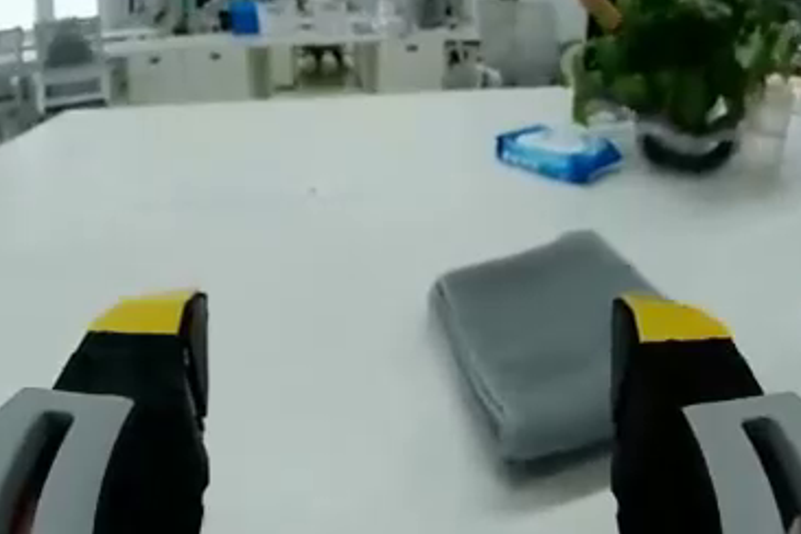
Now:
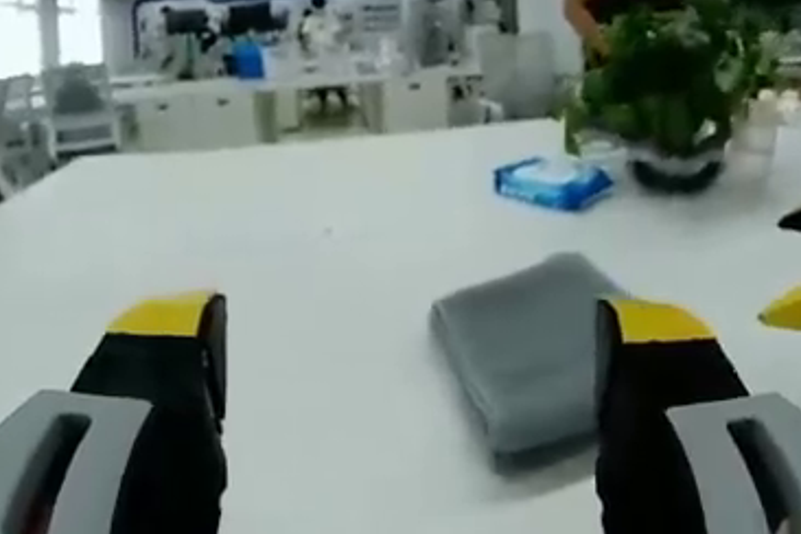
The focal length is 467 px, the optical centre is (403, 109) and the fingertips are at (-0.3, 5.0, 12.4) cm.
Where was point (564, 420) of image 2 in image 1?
[583, 425]
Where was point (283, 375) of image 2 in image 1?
[268, 354]
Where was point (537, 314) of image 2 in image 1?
[546, 294]
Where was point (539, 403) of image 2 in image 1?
[555, 404]
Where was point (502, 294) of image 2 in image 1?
[510, 273]
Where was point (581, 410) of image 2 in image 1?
[599, 414]
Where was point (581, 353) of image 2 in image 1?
[595, 346]
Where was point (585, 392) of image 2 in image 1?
[602, 392]
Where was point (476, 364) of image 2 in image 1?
[480, 352]
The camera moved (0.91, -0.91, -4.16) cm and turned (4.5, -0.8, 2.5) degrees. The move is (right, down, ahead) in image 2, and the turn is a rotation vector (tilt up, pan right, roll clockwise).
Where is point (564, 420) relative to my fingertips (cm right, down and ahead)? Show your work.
Same point in image 1: (583, 425)
Lens distortion: too large to triangulate
Depth ≈ 21.5 cm
Right of the camera ≈ 9.4 cm
Down from the camera ≈ 18.1 cm
From the fingertips = (right, down, depth) − fingertips = (9.4, 18.1, 21.5) − (-0.3, 5.0, 12.4) = (9.7, 13.1, 9.1) cm
Between the fingers? no
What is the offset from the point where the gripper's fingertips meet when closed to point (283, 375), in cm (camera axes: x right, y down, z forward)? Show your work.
Same point in image 1: (268, 354)
Lens distortion: too large to triangulate
Depth ≈ 31.9 cm
Right of the camera ≈ -9.6 cm
Down from the camera ≈ 21.2 cm
From the fingertips = (right, down, depth) − fingertips = (-9.6, 21.2, 31.9) − (-0.3, 5.0, 12.4) = (-9.3, 16.2, 19.5) cm
Between the fingers? no
